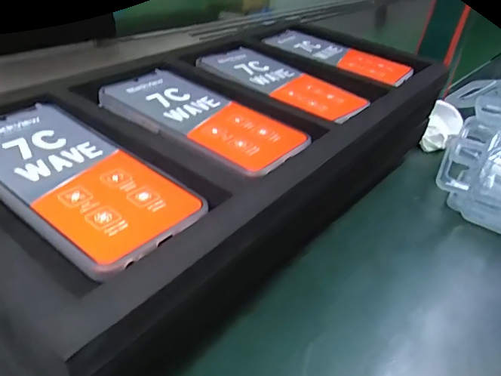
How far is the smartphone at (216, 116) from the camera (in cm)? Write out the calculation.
Opposite edges: (114, 83), (286, 160)
True size across the line of sight: about 14.5 cm
Apparent size = sqrt((286 - 114)^2 + (160 - 83)^2) = 188 px
Focal length: about 440 px
Distance from the camera = focal length * true size / apparent size = 440 * 14.5 / 188 = 33.9 cm
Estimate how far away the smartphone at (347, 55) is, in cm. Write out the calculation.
Opposite edges: (273, 36), (408, 78)
True size across the line of sight: about 15.7 cm
Apparent size = sqrt((408 - 273)^2 + (78 - 36)^2) = 141 px
Distance from the camera = focal length * true size / apparent size = 440 * 15.7 / 141 = 49.0 cm
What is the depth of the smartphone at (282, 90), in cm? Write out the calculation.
Opposite edges: (211, 54), (355, 115)
True size across the line of sight: about 14.6 cm
Apparent size = sqrt((355 - 211)^2 + (115 - 54)^2) = 156 px
Distance from the camera = focal length * true size / apparent size = 440 * 14.6 / 156 = 41.2 cm
